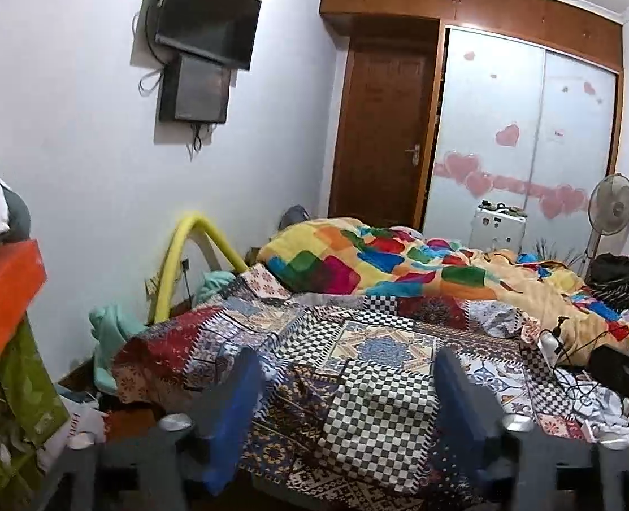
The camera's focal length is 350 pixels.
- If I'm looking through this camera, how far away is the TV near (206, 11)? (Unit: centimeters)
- Roughly 118.2 cm from the viewpoint.
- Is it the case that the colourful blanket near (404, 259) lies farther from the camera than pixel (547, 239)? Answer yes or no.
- No.
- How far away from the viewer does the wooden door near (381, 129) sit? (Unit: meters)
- Maybe 3.093 m.
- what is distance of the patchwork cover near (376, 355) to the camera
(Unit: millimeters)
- 725 mm or so.
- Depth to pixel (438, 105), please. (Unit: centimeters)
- The camera is 229.9 cm from pixel (438, 105).
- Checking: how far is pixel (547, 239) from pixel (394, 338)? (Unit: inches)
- My estimate is 86.5 in.
